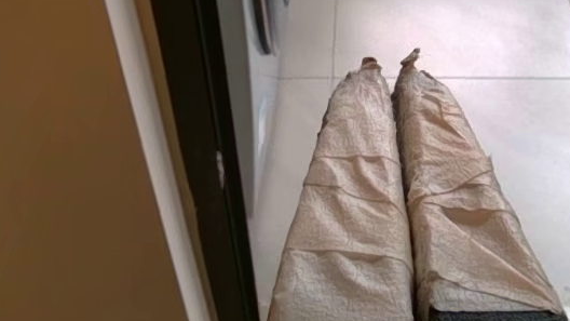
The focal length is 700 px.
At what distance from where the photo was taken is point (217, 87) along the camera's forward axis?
654 mm

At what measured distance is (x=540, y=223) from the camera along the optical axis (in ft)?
4.016

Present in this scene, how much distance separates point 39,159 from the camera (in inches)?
23.29

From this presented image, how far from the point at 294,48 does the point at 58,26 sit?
1195 millimetres

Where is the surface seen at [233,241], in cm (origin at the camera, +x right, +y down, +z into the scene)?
(-5.7, 8.9, 79.7)

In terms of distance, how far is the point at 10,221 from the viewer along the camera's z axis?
2.130ft

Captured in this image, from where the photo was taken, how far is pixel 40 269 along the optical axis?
696mm

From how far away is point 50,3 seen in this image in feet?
1.603

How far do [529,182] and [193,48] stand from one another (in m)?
0.881

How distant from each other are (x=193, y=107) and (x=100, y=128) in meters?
0.111

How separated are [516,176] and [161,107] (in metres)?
0.864

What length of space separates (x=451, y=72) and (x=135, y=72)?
112.5cm

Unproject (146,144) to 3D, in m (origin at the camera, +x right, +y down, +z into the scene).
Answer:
(-0.113, -0.014, 0.585)

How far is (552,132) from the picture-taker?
1.391m

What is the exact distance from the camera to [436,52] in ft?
5.317

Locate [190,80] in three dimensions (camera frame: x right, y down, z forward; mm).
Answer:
(-84, -71, 632)

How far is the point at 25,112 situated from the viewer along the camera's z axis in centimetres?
55.8
